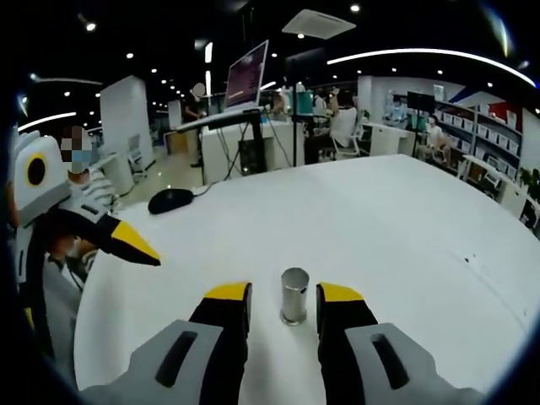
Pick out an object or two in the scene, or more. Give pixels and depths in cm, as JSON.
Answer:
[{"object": "dark mouse", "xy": [170, 200], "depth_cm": 32.8}]

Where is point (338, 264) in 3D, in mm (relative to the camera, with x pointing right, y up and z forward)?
(73, -71, 201)

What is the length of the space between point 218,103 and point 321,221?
526.1 cm

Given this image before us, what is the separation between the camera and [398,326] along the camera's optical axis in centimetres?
11.6

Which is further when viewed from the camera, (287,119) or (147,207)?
(287,119)

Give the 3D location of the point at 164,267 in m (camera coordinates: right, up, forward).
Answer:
(-0.153, -0.083, 0.195)

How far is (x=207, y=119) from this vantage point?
420 mm

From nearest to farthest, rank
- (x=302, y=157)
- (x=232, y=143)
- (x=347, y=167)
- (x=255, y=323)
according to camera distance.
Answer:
1. (x=255, y=323)
2. (x=347, y=167)
3. (x=232, y=143)
4. (x=302, y=157)

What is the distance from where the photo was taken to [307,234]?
0.253m

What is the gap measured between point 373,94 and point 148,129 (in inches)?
262.90

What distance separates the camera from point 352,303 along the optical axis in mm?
77

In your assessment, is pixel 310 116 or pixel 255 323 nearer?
pixel 255 323

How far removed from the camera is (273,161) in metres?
2.025

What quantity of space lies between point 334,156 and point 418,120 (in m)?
2.411

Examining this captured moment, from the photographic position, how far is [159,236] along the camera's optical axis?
251 millimetres

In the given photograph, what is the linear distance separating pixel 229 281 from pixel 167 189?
0.278m

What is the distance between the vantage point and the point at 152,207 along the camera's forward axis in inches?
12.31

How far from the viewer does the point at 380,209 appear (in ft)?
0.988
